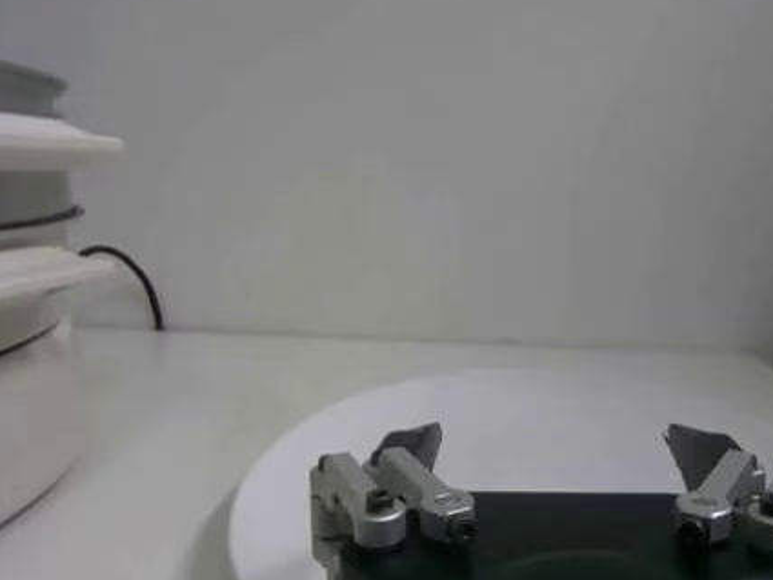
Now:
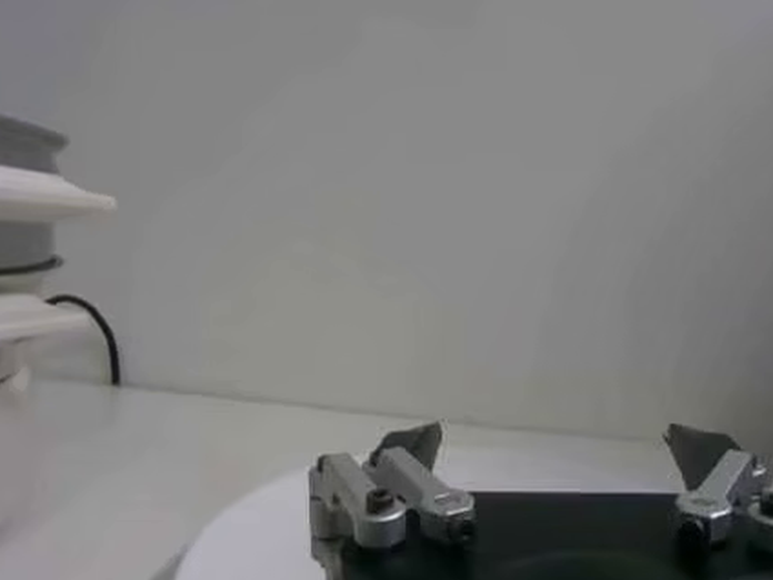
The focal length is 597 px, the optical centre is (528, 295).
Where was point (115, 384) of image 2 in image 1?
[159, 328]
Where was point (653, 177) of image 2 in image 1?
[684, 71]
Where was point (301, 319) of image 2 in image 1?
[330, 251]
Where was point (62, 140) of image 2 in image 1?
[62, 83]
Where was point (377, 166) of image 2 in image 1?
[390, 85]
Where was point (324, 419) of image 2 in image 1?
[364, 348]
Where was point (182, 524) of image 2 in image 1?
[238, 458]
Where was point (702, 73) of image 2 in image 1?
out of view
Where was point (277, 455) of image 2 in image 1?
[322, 386]
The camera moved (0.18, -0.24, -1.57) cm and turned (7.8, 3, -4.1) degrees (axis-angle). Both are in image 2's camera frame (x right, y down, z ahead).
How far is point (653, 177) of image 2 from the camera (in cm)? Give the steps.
In image 1: (684, 71)
Lens distortion: small
Corrected for the turn = (684, 71) rotated by (-7.8, -3, 4.1) degrees = (658, 172)
Shift in x = 658 - 653 = 5 px, too small to triangulate
Estimated depth ~ 62.5 cm
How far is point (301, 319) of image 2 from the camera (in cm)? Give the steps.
In image 1: (330, 251)
Lens distortion: small
Corrected for the turn = (330, 251) rotated by (-7.8, -3, 4.1) degrees = (296, 317)
Shift in x = 296 - 301 = -5 px, too small to triangulate
Estimated depth ~ 60.7 cm
